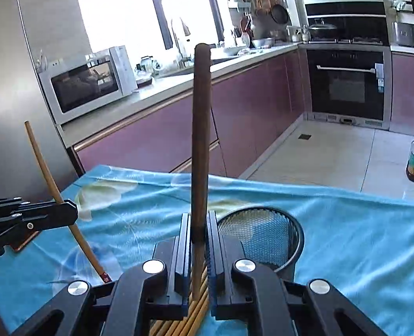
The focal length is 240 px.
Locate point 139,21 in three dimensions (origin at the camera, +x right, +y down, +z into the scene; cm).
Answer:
(-49.6, -110.0, 152.1)

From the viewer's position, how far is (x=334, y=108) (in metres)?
2.09

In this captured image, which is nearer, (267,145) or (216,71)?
(216,71)

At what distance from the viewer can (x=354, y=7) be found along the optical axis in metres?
1.68

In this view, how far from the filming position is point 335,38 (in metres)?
1.85

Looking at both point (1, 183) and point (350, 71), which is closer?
point (1, 183)

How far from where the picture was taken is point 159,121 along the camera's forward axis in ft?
3.35

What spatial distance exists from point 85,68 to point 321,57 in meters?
1.98

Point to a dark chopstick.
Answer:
(200, 141)

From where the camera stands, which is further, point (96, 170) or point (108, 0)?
point (108, 0)

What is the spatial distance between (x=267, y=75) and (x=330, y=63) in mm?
767

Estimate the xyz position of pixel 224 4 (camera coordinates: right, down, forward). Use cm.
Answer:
(19.7, -162.4, 199.8)

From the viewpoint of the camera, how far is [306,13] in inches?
82.54

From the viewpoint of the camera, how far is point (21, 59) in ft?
1.58

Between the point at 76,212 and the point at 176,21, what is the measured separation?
1.60 metres

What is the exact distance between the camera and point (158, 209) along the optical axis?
0.42 metres

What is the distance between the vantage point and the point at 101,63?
90.7 cm

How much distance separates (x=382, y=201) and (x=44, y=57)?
1347mm
